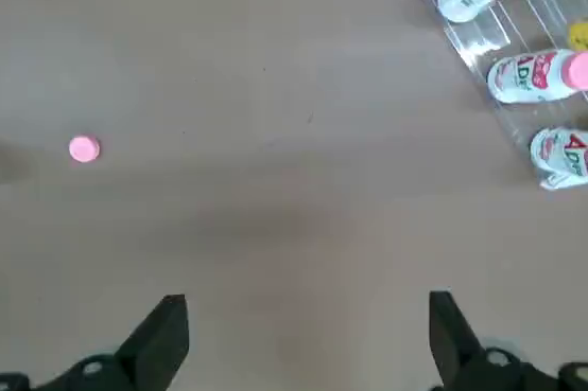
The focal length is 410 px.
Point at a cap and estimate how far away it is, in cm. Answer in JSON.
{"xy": [83, 148], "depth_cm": 61.8}
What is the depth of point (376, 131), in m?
0.622
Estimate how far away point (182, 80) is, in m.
0.611
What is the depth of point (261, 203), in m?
0.635
